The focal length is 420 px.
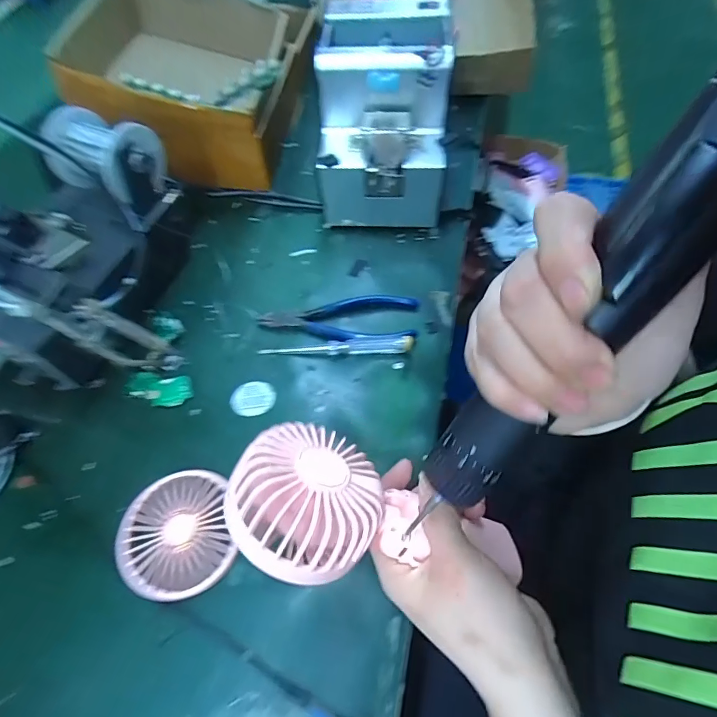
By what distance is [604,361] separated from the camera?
0.514 ft

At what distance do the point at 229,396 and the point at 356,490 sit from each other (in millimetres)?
186

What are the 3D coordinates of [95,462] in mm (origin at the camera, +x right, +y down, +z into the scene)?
(-219, 86, 353)

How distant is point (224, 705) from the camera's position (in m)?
0.28

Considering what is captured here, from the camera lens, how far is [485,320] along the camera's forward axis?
0.584 ft

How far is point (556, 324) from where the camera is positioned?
0.16 metres

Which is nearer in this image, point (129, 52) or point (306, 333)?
point (306, 333)

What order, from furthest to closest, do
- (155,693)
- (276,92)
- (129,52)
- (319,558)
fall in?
(129,52), (276,92), (155,693), (319,558)

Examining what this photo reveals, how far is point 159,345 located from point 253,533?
0.468ft

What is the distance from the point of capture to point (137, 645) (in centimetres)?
29.6

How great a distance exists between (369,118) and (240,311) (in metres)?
0.23

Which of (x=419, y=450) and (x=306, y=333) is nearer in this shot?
(x=419, y=450)

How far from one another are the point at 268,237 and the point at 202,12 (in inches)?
10.94

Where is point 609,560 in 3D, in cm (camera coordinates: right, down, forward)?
(13.6, 10.9, 22.9)

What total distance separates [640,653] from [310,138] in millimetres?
561

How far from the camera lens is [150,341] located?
0.28 meters

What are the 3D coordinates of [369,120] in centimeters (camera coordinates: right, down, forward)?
(1.1, -23.4, 41.7)

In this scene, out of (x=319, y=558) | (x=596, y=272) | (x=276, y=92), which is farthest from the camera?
(x=276, y=92)

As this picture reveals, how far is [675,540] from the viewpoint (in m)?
0.21

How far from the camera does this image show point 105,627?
30.5cm

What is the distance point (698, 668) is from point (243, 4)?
0.67 metres

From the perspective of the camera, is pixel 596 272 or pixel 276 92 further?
pixel 276 92

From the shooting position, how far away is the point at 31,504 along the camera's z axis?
336 mm
